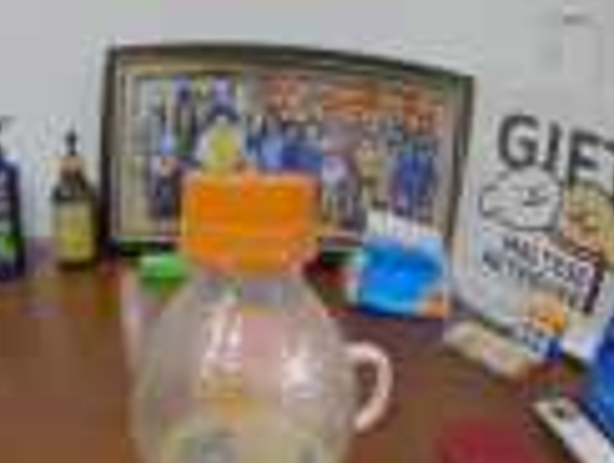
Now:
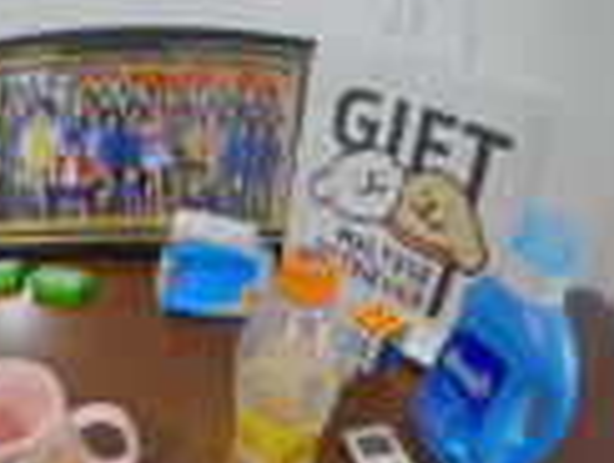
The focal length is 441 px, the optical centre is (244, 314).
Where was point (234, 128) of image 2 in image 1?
[400, 149]
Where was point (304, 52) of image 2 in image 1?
[457, 86]
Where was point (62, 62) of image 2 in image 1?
[242, 74]
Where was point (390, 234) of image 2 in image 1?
[550, 240]
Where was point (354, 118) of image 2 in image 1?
[516, 139]
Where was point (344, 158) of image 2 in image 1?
[510, 174]
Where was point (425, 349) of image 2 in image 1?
[581, 344]
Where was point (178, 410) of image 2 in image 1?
hidden
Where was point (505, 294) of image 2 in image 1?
out of view
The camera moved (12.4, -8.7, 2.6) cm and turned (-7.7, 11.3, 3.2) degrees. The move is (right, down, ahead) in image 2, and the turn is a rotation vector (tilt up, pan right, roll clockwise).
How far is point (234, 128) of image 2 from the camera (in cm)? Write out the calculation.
Match in image 1: (400, 149)
Lens distortion: too large to triangulate
Depth by eye ≈ 62.3 cm
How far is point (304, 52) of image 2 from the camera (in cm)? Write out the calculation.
Match in image 1: (457, 86)
Lens distortion: too large to triangulate
Depth by eye ≈ 57.5 cm
